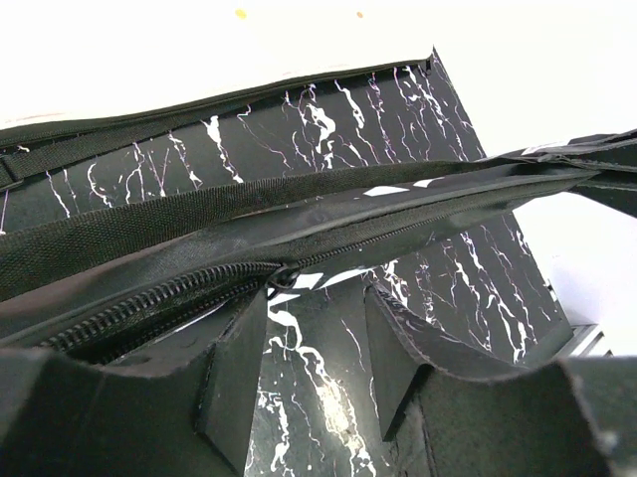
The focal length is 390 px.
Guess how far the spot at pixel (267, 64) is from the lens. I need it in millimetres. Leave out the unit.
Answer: 374
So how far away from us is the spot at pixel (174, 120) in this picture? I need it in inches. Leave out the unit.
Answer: 13.2
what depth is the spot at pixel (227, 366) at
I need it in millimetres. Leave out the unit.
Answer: 90
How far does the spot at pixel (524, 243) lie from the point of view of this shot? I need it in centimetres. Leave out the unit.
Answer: 54.8
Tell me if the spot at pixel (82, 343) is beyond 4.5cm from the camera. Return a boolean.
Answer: true
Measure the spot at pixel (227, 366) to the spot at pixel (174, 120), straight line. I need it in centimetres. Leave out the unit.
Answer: 29.8
